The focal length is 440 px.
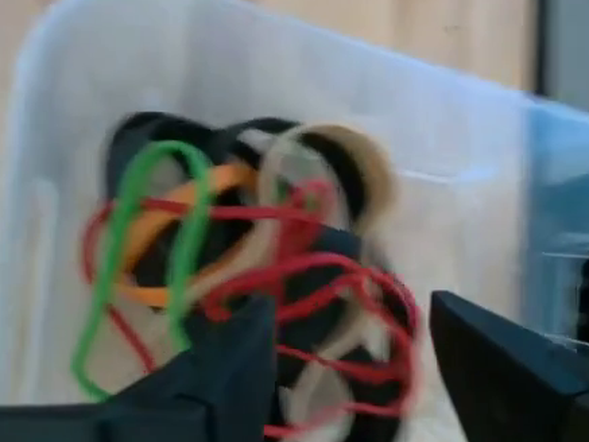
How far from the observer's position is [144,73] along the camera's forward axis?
0.167 meters

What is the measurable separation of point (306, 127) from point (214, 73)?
0.187 ft

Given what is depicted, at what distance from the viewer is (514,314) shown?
23.5 centimetres

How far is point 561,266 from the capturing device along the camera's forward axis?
216 mm

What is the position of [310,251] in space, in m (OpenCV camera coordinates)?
(0.005, 0.010, 0.137)

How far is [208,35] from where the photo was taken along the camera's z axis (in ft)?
0.578

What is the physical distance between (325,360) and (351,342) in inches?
0.45

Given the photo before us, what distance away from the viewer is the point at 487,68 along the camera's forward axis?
0.234 metres

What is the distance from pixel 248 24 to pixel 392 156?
8.8 centimetres

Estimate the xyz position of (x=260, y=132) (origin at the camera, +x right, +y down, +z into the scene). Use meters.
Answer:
(-0.011, -0.028, 0.140)

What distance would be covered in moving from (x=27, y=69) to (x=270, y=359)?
0.132 m

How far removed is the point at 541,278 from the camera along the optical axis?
22.3 centimetres

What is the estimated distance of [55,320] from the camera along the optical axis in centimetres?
15.4

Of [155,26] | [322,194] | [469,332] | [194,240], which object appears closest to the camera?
[469,332]

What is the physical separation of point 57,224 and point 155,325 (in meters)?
0.057

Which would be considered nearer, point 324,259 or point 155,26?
point 324,259

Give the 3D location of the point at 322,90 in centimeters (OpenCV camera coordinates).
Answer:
(1.3, -5.8, 19.6)

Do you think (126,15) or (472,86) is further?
(472,86)

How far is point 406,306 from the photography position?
0.542 ft

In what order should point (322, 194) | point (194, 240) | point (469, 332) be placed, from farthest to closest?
point (322, 194) → point (194, 240) → point (469, 332)

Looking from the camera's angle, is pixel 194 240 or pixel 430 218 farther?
pixel 430 218

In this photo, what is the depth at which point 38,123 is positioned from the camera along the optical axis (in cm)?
15.3

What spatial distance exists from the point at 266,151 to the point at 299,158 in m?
0.012
